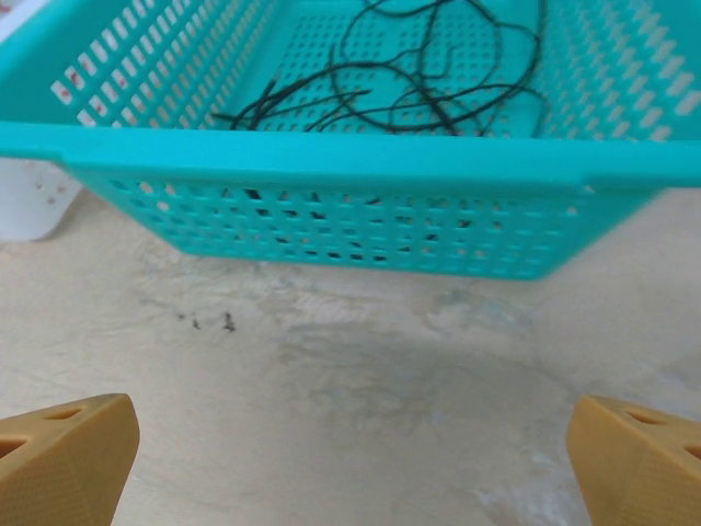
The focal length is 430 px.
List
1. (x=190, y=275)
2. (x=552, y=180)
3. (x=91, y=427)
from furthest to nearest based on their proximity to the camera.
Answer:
(x=190, y=275) → (x=552, y=180) → (x=91, y=427)

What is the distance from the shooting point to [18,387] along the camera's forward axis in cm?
19.4

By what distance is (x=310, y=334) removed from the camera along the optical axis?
0.20m

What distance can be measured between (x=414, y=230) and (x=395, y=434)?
0.08m

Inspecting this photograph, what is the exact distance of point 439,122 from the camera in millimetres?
270

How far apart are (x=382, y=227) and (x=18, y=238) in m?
0.20

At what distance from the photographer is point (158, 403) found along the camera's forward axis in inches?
7.27

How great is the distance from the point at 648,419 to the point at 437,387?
10.4cm

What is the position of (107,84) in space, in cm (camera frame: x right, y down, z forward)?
(-11.4, -8.3, 20.3)

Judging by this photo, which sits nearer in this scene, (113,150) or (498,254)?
(113,150)

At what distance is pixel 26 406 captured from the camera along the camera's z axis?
189 millimetres

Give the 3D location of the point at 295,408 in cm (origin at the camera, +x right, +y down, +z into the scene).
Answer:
(-2.2, 6.1, 17.9)

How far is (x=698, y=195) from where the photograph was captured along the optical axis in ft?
0.75

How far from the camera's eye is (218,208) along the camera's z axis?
0.17m

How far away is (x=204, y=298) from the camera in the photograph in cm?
21.4

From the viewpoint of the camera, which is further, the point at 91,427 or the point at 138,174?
the point at 138,174

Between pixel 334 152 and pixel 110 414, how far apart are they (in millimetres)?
78

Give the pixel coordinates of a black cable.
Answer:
(415, 77)
